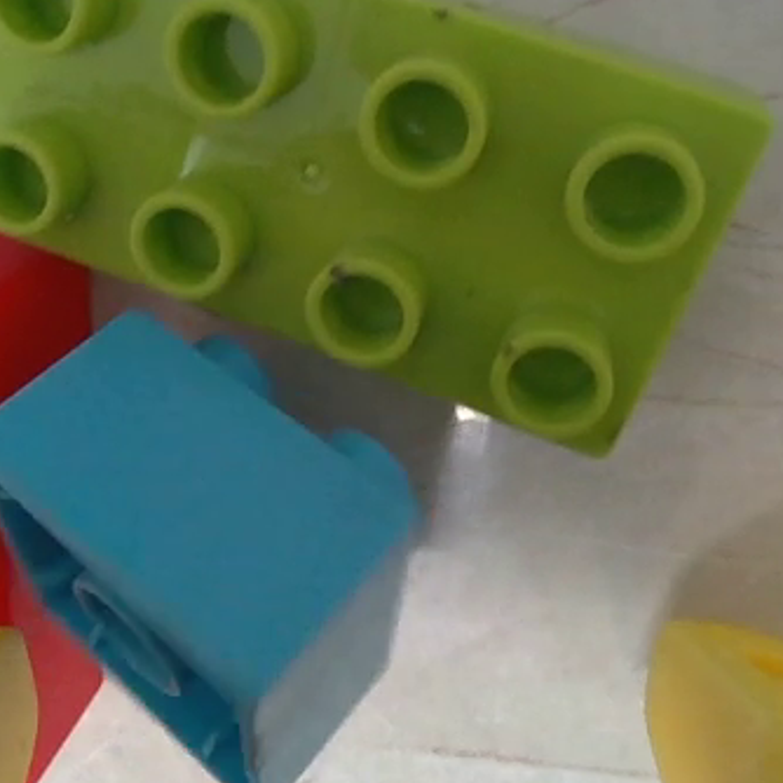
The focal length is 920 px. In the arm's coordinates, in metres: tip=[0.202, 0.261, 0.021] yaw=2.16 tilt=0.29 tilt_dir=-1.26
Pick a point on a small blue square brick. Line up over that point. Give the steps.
Small blue square brick: pixel (221, 549)
Where the gripper would land: (336, 671)
Offset right in the image ≈ -0.005 m
Offset up in the image ≈ 0.024 m
Image right, in the arm's axes = (cos(yaw), sin(yaw)) = (cos(2.16), sin(2.16)) = (-0.556, 0.831)
Image up, in the arm's axes = (-sin(yaw), cos(yaw)) = (-0.831, -0.556)
Move = offset right × image right + offset up × image up = -0.005 × (-0.556, 0.831) + 0.024 × (-0.831, -0.556) = (-0.017, -0.017) m
New position = tip + move = (0.202, 0.261) + (-0.017, -0.017) = (0.185, 0.244) m
Distance to move = √((-0.017)² + (-0.017)²) = 0.024 m
Lined up before moving (within 0.02 m)? 0.024 ≥ 0.02, so no
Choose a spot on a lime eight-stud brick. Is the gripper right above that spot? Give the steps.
Lime eight-stud brick: pixel (470, 202)
Where the gripper would land: (336, 671)
Offset right in the image ≈ 0.011 m
Offset up in the image ≈ 0.049 m
Image right, in the arm's axes = (cos(yaw), sin(yaw)) = (cos(2.16), sin(2.16)) = (-0.556, 0.831)
Image up, in the arm's axes = (-sin(yaw), cos(yaw)) = (-0.831, -0.556)
Move = offset right × image right + offset up × image up = 0.011 × (-0.556, 0.831) + 0.049 × (-0.831, -0.556) = (-0.047, -0.018) m
New position = tip + move = (0.202, 0.261) + (-0.047, -0.018) = (0.155, 0.243) m
Distance to move = √((-0.047)² + (-0.018)²) = 0.050 m
Lined up (within 0.02 m)? 0.050 ≥ 0.02, so no
